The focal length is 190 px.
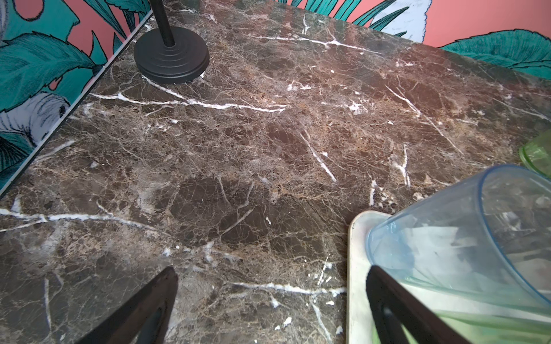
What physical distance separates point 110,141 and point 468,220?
0.360 metres

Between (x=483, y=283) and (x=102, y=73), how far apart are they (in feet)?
1.802

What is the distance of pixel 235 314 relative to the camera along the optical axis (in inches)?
7.67

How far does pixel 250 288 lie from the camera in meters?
0.206

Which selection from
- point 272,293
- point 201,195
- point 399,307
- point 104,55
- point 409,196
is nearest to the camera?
point 399,307

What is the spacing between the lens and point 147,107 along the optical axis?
281 millimetres

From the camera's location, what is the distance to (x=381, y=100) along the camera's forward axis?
352 mm

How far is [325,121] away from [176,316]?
0.300m

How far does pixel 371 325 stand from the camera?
0.203 meters

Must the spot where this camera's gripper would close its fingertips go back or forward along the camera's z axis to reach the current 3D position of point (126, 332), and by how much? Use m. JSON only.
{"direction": "back", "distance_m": 0.031}

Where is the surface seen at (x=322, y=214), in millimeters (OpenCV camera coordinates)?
(67, 58, 249)

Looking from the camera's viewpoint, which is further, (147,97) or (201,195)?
(147,97)

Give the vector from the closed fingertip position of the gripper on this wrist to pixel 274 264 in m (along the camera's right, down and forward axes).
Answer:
(0.006, 0.053, 0.124)

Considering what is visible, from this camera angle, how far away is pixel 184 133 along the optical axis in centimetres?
27.1

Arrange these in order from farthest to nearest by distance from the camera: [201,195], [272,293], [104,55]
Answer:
[104,55]
[201,195]
[272,293]

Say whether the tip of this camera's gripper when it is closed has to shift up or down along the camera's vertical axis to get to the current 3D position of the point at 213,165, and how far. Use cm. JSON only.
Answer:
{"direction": "up", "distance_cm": 5.1}

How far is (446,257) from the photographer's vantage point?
0.445ft

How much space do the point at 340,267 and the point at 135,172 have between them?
269mm

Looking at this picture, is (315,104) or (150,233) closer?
(150,233)

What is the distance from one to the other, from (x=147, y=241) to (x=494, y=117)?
2.010 feet

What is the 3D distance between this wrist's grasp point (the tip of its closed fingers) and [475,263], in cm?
12.7

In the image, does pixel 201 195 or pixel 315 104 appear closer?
pixel 201 195

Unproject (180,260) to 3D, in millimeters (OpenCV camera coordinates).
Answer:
(-96, 95, 208)

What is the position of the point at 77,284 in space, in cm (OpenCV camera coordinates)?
(-18.6, 10.8, 18.8)

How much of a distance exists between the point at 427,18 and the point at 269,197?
515mm

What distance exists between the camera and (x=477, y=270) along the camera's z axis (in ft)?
0.386

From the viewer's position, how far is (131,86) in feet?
0.956
